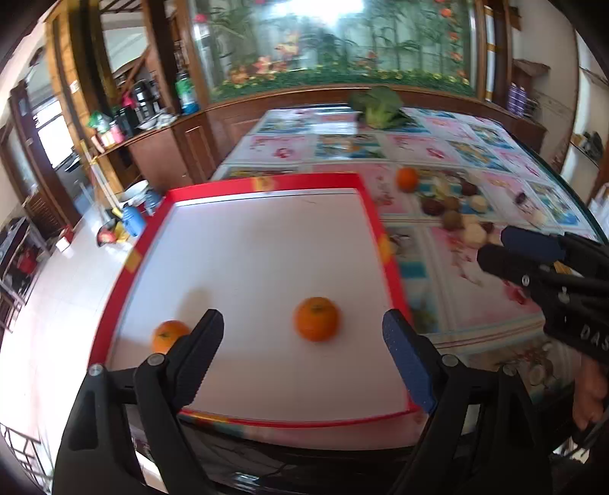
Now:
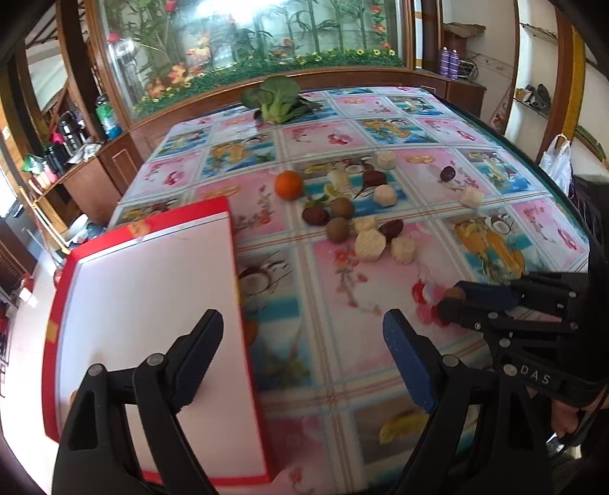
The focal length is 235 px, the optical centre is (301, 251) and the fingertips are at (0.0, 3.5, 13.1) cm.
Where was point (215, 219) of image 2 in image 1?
[343, 193]
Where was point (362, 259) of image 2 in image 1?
[467, 245]
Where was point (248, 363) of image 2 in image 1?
[393, 304]
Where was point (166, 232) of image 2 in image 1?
[292, 193]
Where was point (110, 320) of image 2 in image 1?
[221, 261]
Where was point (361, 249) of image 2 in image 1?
[469, 236]
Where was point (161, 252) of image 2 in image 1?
[286, 209]
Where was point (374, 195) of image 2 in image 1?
[470, 202]
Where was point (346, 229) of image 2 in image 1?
[458, 220]
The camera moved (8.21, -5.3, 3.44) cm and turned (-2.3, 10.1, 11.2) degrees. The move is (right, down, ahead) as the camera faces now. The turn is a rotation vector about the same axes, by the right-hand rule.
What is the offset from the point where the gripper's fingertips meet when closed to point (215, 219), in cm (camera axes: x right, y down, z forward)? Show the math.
In image 1: (343, 193)
Lens distortion: too large to triangulate
Estimated depth ≈ 25.3 cm
Right of the camera ≈ -9.8 cm
Down from the camera ≈ -3.6 cm
From the fingertips = (right, down, depth) - fingertips = (-9.8, -3.6, 25.3) - (0.0, 3.5, 13.1) = (-9.8, -7.1, 12.2) cm
Is that point where the fingertips would close? no
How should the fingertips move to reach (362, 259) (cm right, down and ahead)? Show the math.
In image 1: (467, 245)
Lens distortion: too large to triangulate
Estimated depth ≈ 20.2 cm
Right of the camera = (x - centre x) × depth / focal length = (362 - 301) × 20.2 / 235 = 5.2 cm
Down from the camera = (y - centre y) × depth / focal length = (259 - 251) × 20.2 / 235 = 0.7 cm
From the fingertips = (right, down, depth) - fingertips = (5.2, 0.7, 20.2) - (0.0, 3.5, 13.1) = (5.2, -2.8, 7.1) cm
Is that point where the fingertips would close? no
